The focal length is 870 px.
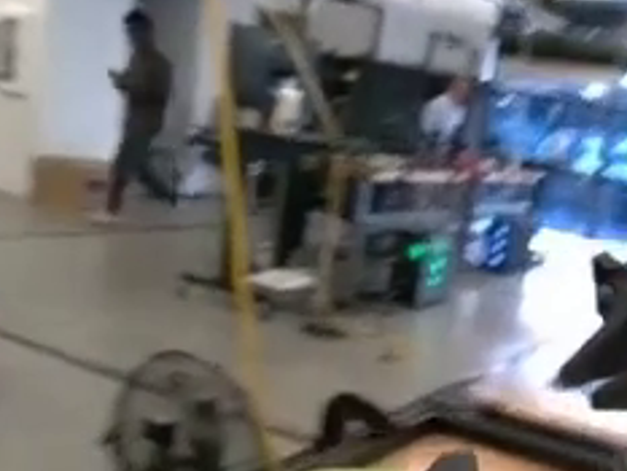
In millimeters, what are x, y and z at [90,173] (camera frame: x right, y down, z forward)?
(-1553, -421, 6636)

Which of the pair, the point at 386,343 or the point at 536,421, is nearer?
the point at 536,421

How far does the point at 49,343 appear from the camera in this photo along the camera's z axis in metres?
3.96

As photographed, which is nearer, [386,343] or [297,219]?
[386,343]

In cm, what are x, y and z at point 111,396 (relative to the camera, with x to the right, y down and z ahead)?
(-74.5, 61.4, 340.2)

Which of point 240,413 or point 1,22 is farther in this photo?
point 1,22

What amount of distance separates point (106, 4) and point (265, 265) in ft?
7.28

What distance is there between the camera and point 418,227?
5.83 meters

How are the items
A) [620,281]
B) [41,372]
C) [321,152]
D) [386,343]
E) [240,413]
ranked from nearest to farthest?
1. [620,281]
2. [240,413]
3. [41,372]
4. [386,343]
5. [321,152]

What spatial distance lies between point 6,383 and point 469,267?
3.38 m

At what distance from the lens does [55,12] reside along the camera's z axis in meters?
6.39

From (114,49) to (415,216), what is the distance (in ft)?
8.13

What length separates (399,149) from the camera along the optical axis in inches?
222.06

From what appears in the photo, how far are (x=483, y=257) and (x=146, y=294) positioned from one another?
2.23 meters

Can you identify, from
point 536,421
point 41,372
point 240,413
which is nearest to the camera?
point 536,421

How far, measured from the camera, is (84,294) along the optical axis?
489.1cm

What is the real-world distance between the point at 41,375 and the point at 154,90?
343.2 cm

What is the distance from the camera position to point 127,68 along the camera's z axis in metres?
6.56

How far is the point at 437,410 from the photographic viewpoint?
2.775ft

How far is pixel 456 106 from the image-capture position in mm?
5802

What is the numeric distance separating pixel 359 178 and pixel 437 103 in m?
0.73

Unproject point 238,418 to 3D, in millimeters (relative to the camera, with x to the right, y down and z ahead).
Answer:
(-160, 404, 1943)

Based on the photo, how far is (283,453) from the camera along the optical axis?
3103 mm
